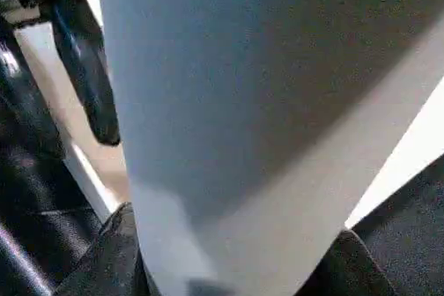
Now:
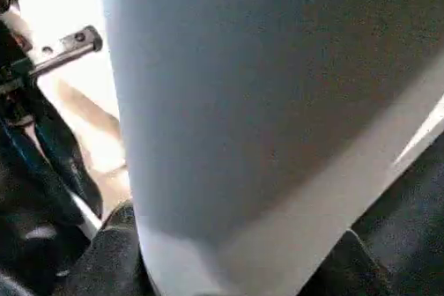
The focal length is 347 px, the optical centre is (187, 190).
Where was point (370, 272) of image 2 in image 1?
on the gripper
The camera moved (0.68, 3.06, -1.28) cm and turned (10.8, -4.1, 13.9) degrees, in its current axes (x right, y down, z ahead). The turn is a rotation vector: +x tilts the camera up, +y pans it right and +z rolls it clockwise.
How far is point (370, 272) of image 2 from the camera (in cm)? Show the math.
Match in image 1: it moves with the camera, so can't triangulate
Estimated depth ≈ 7.0 cm
